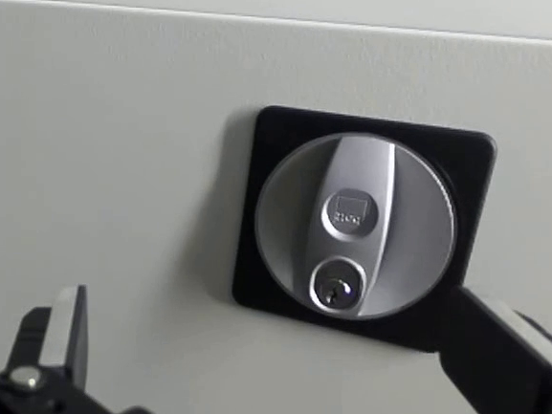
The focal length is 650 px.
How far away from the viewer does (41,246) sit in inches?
12.15

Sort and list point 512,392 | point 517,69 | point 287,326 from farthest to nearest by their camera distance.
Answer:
1. point 287,326
2. point 517,69
3. point 512,392

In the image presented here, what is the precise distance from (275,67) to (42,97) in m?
0.11

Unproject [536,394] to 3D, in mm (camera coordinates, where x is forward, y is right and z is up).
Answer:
(133, 46, -35)

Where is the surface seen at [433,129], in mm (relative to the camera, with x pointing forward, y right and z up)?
(265, 57, 29)

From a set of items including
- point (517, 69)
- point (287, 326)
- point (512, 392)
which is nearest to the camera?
point (512, 392)

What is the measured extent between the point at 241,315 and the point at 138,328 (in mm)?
52

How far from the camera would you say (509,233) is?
275 mm

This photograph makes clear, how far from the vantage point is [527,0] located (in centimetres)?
32.3

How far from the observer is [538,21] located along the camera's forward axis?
323 millimetres

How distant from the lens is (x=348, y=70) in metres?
0.27

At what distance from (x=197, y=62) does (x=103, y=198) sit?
0.08 meters

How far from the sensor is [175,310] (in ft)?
0.99

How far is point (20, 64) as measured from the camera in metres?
0.29

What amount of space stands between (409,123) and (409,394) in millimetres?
112

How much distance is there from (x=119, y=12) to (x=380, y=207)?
0.14m

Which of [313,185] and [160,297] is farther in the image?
[160,297]

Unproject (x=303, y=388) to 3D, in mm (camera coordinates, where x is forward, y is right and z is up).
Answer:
(297, 11, -81)

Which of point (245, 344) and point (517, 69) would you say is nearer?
point (517, 69)

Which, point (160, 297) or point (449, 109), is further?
point (160, 297)

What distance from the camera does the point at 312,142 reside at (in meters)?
0.27

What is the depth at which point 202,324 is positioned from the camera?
30.0cm

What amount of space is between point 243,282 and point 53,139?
0.11 meters
